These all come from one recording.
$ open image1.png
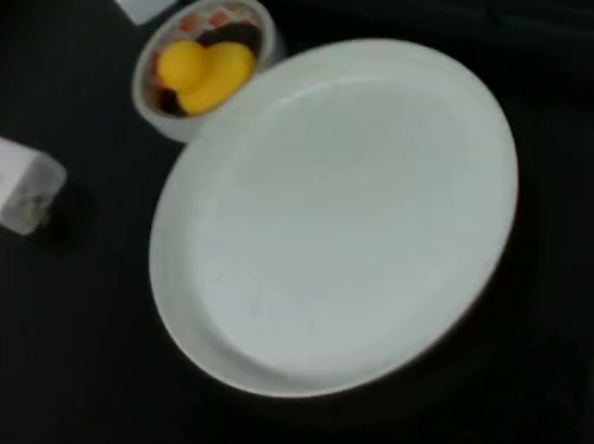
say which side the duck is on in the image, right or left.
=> left
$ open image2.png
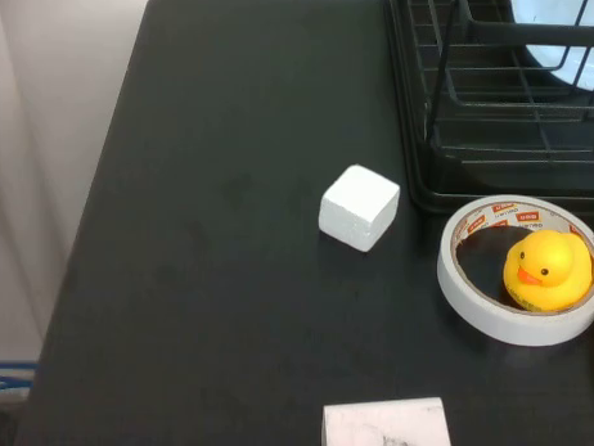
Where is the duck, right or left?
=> right
